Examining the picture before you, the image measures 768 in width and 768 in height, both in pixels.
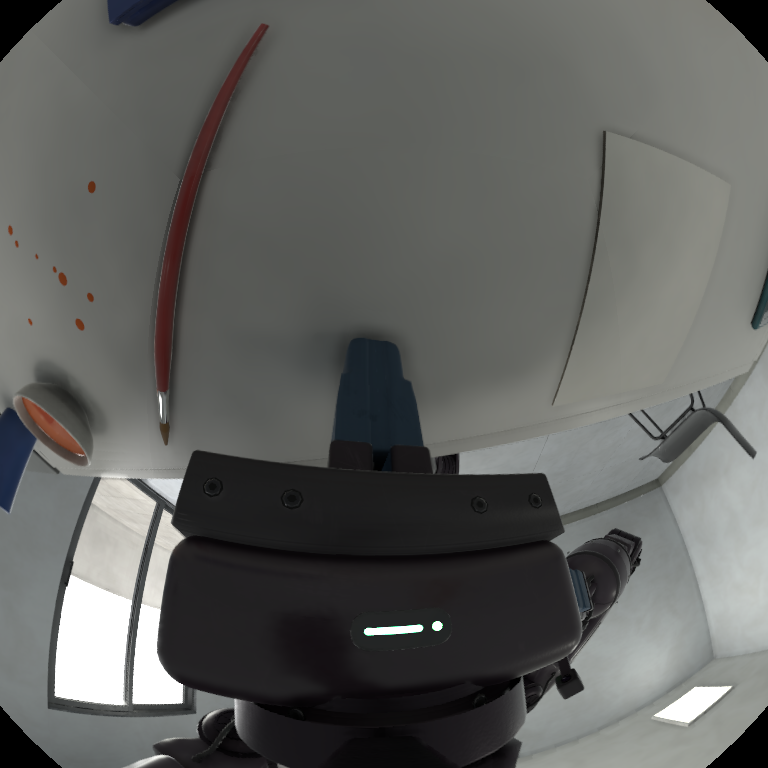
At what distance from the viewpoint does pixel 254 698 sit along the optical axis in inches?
1.10

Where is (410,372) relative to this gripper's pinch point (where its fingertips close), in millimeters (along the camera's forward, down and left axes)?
(9, -1, -20)

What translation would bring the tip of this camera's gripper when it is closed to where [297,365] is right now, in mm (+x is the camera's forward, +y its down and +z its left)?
(3, -4, 32)

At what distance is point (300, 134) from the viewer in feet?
0.226

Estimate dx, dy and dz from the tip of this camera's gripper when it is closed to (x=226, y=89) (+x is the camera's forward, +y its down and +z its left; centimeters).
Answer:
(-8.1, -8.4, 4.0)

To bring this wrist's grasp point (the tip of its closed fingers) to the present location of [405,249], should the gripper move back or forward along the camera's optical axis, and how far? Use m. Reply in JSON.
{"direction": "back", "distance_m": 0.032}

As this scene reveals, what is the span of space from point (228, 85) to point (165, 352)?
11.2 cm

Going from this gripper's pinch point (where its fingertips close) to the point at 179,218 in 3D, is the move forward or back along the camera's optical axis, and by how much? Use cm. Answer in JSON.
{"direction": "back", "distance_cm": 5.5}

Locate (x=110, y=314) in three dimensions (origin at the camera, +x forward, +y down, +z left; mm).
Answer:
(103, -34, 135)

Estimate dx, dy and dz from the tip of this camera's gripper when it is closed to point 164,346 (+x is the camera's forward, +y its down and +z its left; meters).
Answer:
(-0.021, -0.012, 0.091)

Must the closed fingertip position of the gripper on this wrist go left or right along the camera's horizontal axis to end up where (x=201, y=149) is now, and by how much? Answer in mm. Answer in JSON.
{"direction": "left", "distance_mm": 50}

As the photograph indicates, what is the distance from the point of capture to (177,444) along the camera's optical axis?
17.6cm

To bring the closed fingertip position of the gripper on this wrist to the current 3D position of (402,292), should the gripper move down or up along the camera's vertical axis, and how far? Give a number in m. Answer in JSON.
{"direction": "up", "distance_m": 0.031}

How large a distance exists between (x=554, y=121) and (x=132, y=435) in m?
0.297

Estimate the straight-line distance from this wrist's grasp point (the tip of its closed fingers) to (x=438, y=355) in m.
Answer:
0.033

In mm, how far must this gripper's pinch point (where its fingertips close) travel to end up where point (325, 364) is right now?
20

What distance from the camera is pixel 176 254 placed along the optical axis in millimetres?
86

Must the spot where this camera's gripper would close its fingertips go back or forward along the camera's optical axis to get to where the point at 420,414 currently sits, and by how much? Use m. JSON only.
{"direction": "forward", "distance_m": 0.030}

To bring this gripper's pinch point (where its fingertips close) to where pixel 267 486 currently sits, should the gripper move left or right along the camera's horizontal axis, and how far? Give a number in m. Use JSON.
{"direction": "left", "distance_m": 0.017}
